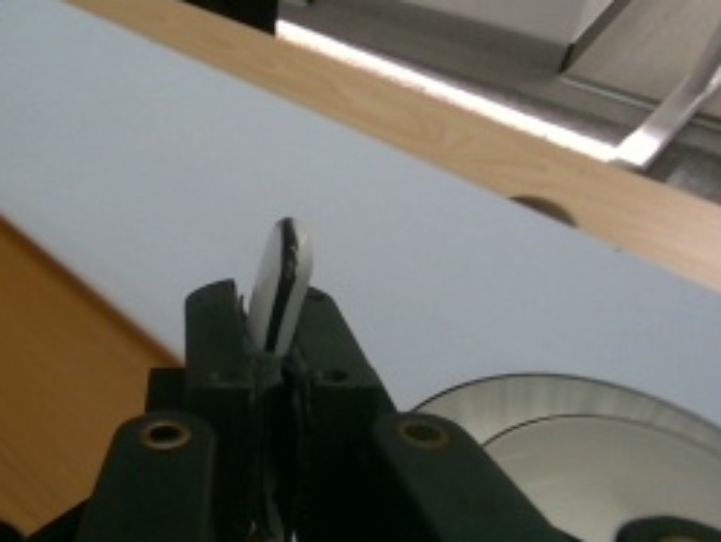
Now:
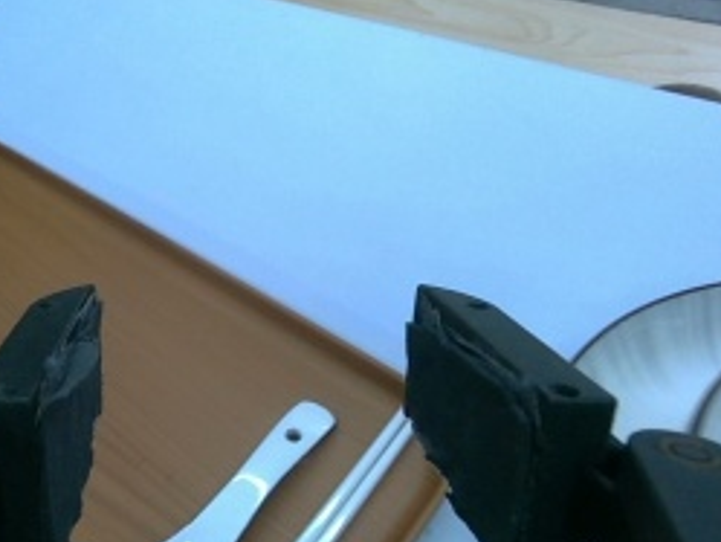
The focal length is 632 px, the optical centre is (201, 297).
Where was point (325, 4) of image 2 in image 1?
[260, 78]
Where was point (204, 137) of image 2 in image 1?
[131, 189]
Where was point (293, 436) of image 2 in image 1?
hidden
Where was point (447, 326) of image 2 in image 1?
on the gripper
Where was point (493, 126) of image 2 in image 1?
[378, 213]
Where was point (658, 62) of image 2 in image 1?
[522, 174]
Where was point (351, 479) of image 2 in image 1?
hidden
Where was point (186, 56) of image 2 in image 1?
[128, 110]
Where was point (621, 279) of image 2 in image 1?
[454, 360]
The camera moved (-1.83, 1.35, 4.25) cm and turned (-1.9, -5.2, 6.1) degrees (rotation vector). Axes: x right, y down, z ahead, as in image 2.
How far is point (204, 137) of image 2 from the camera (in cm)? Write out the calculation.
Match in image 1: (131, 189)
Lens distortion: small
Corrected for the turn = (131, 189) rotated by (1.9, 5.2, -6.1) degrees = (176, 173)
Disparity in y = 173 - 137 = 36 px
Pixels from centre = 173 - 297 = -124 px
Depth = (focal length * move down - pixels from centre * move ahead) / disparity = (632 * 1.35 - (-124) * 4.25) / 36 = (853.2 - (-527)) / 36 = 1380.2 / 36 = 38.3 cm
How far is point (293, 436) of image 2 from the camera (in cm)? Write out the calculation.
Match in image 1: hidden, so can't triangulate
Depth ≈ 24.2 cm
